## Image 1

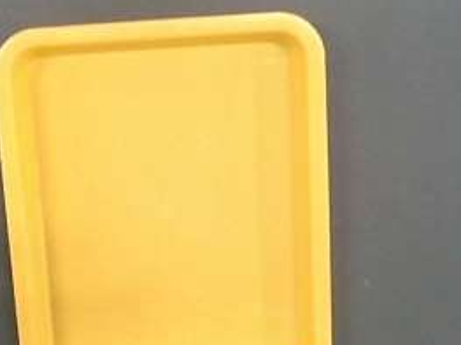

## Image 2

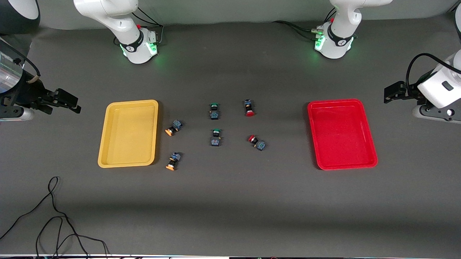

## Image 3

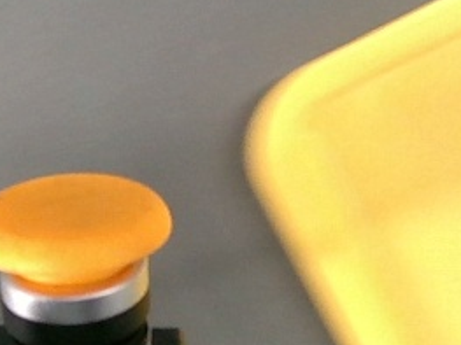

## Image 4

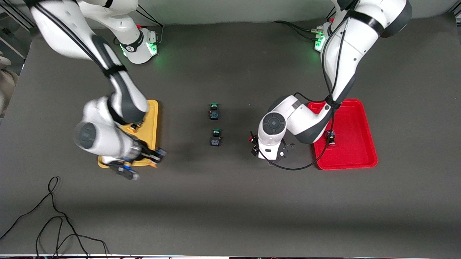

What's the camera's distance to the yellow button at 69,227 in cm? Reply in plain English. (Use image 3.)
12.1 cm or so.
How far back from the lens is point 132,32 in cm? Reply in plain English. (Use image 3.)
Close to 27.7 cm.
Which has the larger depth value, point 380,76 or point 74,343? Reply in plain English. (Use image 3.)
It would be point 380,76.
